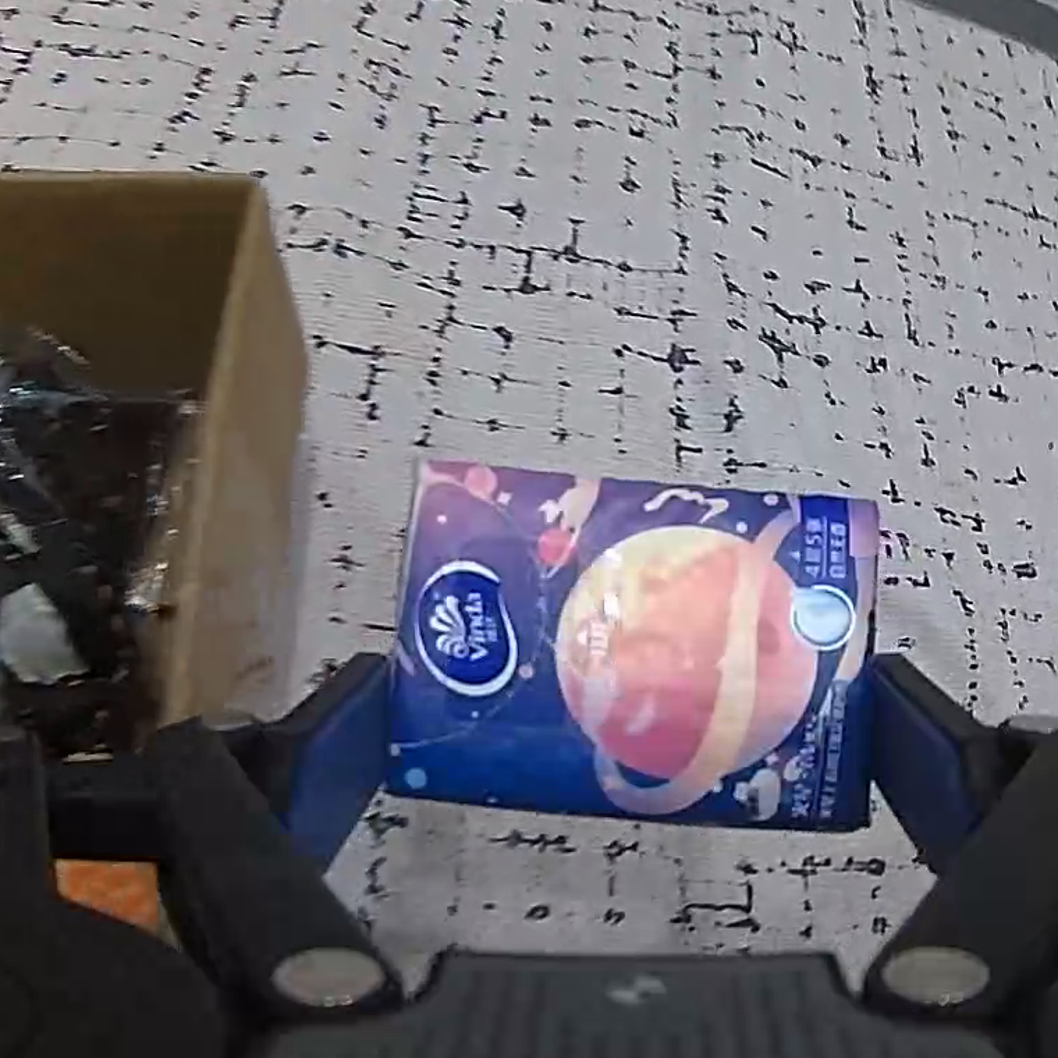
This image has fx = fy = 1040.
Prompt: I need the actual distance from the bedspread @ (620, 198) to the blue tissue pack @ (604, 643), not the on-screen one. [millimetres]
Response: about 299mm

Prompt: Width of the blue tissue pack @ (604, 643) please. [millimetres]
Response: about 66mm

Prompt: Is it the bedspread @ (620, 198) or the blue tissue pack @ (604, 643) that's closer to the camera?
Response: the blue tissue pack

